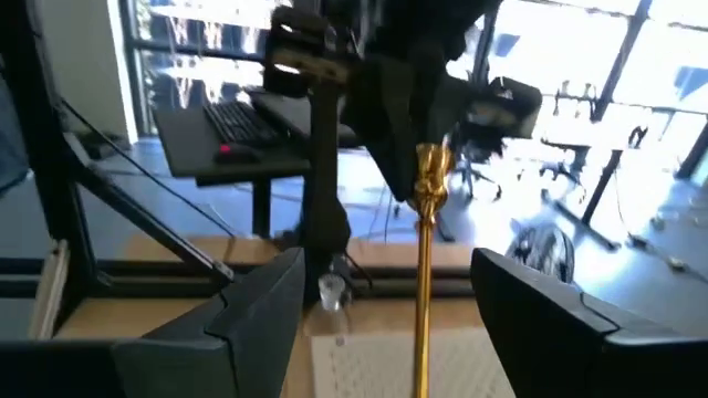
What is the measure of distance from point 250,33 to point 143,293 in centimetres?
314.3

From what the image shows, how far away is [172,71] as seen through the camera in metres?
3.193

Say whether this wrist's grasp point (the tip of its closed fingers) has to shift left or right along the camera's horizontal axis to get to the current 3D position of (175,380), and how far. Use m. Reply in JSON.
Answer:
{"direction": "left", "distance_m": 0.033}

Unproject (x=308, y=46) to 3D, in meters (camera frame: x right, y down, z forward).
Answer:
(-0.033, -0.094, 0.221)

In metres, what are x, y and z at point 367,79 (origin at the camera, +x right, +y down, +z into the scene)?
(0.004, -0.071, 0.210)

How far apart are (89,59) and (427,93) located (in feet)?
11.743

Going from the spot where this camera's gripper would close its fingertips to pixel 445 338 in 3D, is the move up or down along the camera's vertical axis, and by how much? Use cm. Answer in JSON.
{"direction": "down", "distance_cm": 12.4}

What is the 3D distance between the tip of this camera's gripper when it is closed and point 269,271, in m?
0.041

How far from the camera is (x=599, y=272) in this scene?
2.456 meters

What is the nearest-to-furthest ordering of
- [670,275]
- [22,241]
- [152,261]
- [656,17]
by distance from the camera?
1. [152,261]
2. [22,241]
3. [670,275]
4. [656,17]

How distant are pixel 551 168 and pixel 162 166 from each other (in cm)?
376.9

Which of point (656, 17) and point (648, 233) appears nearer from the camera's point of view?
point (648, 233)

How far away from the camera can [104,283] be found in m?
0.547

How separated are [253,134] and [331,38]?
88.4cm

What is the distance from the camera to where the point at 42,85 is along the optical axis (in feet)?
1.346

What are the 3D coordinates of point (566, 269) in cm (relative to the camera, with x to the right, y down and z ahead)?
(101.3, 34.7, 175.4)

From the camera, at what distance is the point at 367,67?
207 mm

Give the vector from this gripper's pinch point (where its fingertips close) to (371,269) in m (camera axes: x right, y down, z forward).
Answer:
(0.008, 0.118, 0.585)

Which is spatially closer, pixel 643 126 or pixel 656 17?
pixel 643 126

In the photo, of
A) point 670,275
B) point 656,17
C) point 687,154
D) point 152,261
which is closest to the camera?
point 152,261

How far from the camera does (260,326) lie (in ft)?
0.227

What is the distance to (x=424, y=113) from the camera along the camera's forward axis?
204mm

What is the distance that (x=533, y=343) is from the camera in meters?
0.075

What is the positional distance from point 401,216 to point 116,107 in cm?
256.4

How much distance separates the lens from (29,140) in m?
0.432

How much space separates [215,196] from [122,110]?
4.183 feet

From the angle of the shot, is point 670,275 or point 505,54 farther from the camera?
point 505,54
